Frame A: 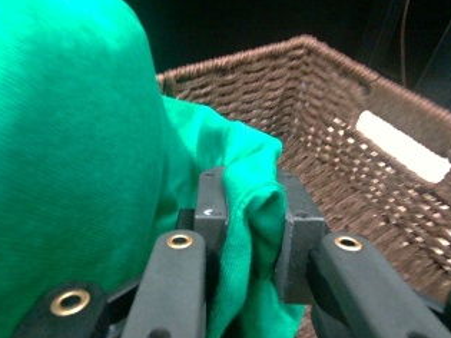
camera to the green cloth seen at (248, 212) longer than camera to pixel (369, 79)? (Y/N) N
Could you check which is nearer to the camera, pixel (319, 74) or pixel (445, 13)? Pixel (319, 74)
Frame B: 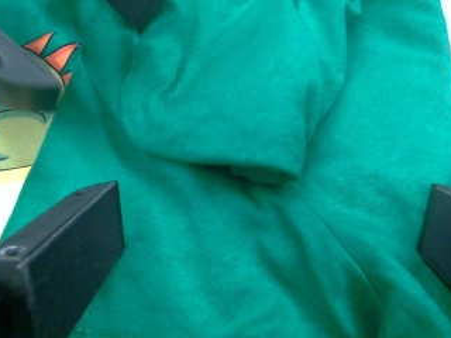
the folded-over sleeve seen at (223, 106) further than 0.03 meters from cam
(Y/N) Y
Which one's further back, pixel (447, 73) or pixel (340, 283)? Pixel (447, 73)
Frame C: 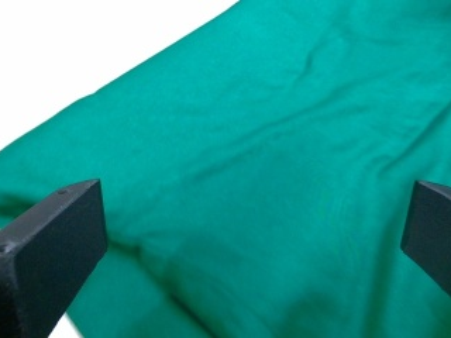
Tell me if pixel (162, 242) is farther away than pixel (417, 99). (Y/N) N
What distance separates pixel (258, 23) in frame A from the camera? 1.080 meters
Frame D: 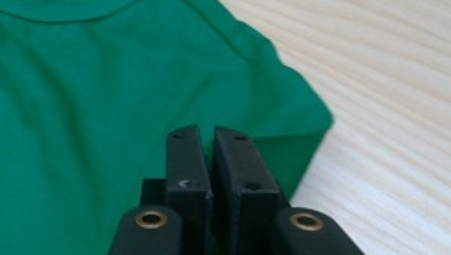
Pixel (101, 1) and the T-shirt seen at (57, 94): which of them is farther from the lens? Pixel (101, 1)
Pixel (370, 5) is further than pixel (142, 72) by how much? 0.038 meters
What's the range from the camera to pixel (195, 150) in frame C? 0.157 meters
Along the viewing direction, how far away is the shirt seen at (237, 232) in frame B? 0.082 meters
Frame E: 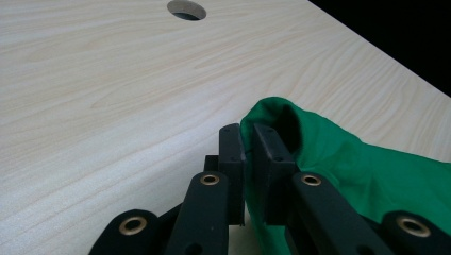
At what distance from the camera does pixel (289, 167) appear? 0.077 meters
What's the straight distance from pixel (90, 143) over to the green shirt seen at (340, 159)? 0.193 meters
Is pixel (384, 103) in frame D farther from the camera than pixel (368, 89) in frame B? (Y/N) Y
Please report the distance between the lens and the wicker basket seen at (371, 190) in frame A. 0.294 meters
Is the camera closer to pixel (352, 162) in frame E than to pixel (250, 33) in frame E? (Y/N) Y
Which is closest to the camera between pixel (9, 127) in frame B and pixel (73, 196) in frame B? Pixel (73, 196) in frame B
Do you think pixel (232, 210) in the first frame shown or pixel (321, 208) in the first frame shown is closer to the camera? Pixel (232, 210) in the first frame shown
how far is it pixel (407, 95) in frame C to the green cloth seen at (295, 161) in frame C 0.088 meters
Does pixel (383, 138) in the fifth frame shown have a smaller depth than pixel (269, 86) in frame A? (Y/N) Y
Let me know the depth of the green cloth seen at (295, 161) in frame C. 0.158 meters
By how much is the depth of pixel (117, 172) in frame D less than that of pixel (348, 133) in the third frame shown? 0.037 meters
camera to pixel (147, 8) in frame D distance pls 0.176 meters
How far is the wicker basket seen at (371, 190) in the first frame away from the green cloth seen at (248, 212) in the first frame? 0.253 meters
